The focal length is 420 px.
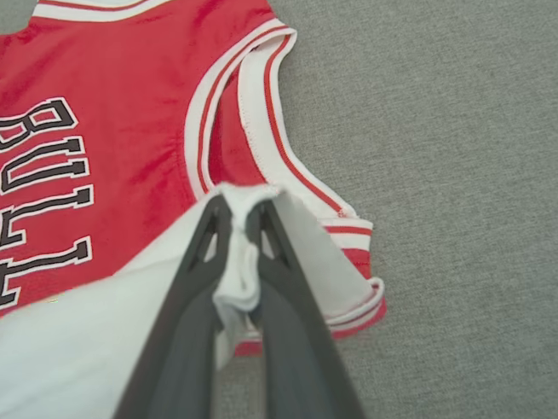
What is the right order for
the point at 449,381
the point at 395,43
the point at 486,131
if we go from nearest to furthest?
the point at 449,381 < the point at 486,131 < the point at 395,43

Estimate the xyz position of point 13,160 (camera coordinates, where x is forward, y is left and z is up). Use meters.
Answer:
(0.236, 0.161, 0.029)

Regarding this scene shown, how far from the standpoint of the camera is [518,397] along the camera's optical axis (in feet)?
0.631

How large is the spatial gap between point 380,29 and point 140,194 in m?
0.173

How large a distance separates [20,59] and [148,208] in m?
0.154

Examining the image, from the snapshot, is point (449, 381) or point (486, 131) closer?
point (449, 381)

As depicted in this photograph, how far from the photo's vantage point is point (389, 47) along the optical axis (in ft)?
0.825

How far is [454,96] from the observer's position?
237 millimetres

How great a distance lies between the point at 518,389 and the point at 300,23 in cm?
22.1

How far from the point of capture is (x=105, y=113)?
0.792ft

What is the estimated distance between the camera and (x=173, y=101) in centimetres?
23.9

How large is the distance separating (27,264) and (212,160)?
0.116 m

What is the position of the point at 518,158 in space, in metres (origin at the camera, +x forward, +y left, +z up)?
(0.223, -0.117, 0.026)

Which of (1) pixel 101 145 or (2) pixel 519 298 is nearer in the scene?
(2) pixel 519 298

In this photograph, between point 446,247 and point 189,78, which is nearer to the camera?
point 446,247

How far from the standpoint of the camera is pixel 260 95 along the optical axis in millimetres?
230

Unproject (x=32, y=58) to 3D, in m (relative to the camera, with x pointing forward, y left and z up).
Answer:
(0.255, 0.164, 0.101)

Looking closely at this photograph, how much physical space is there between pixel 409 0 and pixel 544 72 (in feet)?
0.285

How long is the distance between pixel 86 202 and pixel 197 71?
10.1 cm

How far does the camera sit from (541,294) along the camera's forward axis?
0.667 feet

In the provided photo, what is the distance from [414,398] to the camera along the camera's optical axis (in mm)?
193

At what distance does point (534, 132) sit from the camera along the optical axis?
22.8 centimetres

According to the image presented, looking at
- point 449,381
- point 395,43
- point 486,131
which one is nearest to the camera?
point 449,381
